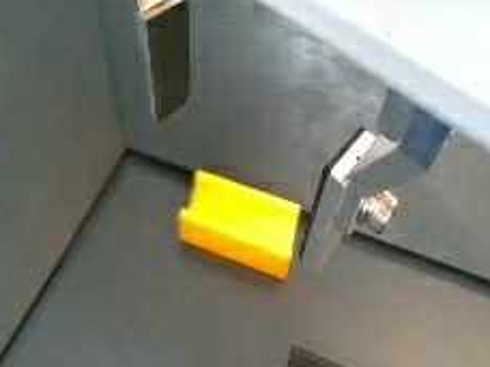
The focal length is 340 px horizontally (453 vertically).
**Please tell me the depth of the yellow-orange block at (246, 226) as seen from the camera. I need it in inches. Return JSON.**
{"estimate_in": 12.1}

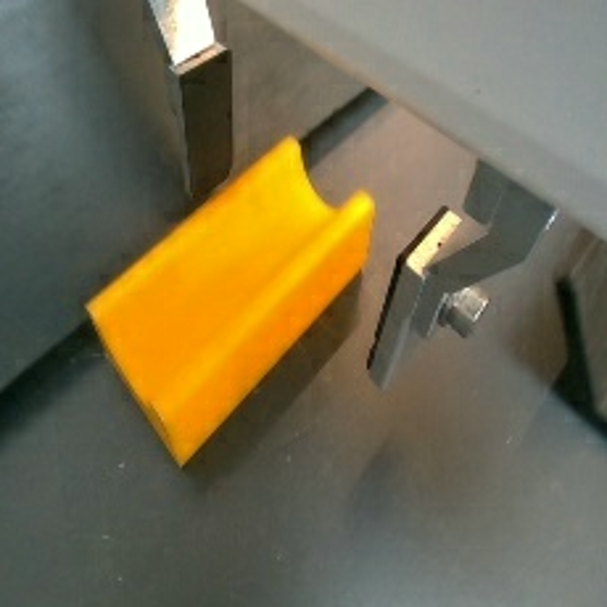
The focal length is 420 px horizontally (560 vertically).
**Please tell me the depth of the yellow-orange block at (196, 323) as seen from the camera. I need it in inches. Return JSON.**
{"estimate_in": 5.9}

